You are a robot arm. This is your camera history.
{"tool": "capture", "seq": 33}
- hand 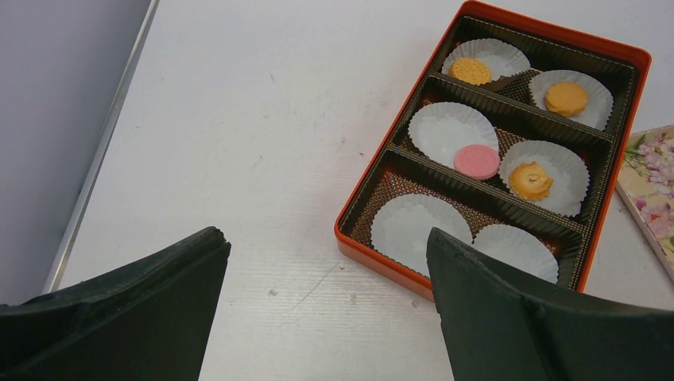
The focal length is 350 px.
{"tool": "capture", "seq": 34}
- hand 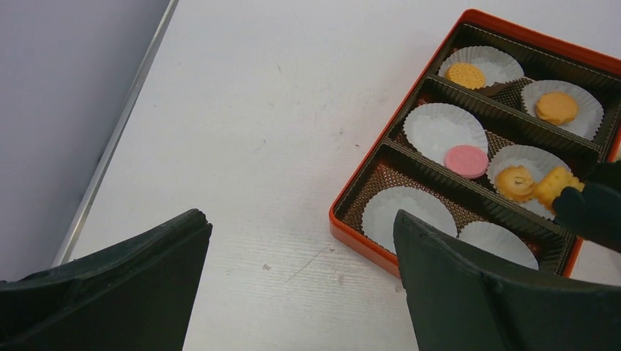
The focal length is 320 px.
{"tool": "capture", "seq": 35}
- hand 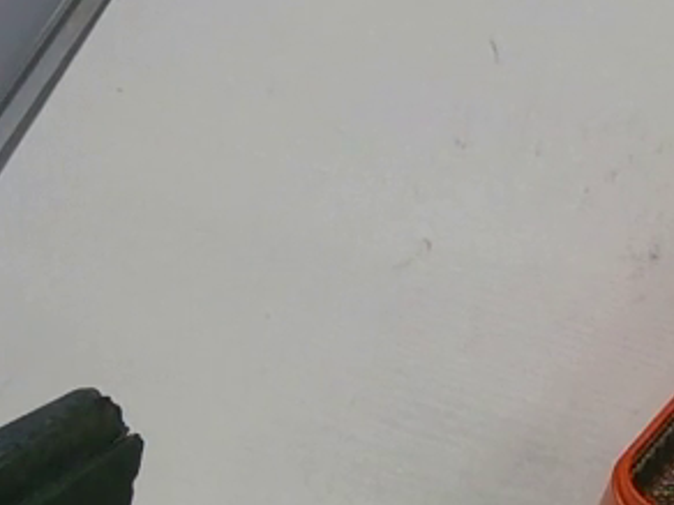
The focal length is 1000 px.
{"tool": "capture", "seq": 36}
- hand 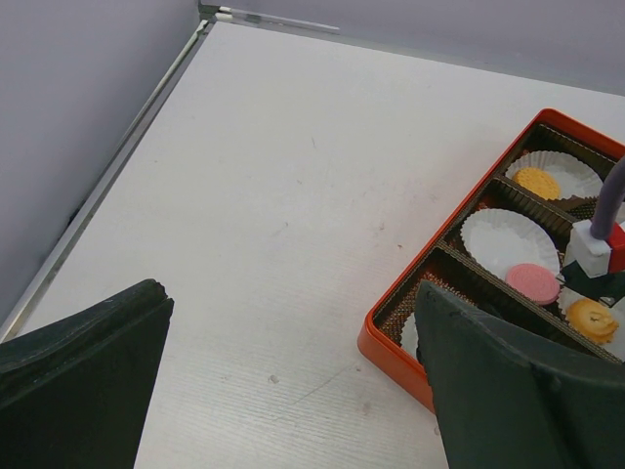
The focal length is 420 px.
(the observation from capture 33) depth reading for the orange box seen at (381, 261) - 291 millimeters.
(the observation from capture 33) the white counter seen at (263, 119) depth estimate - 419 millimeters.
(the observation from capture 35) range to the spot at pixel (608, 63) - 474 millimeters.
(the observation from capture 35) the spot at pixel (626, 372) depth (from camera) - 386 millimeters.
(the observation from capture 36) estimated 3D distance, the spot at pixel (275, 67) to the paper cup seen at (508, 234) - 356 millimeters.
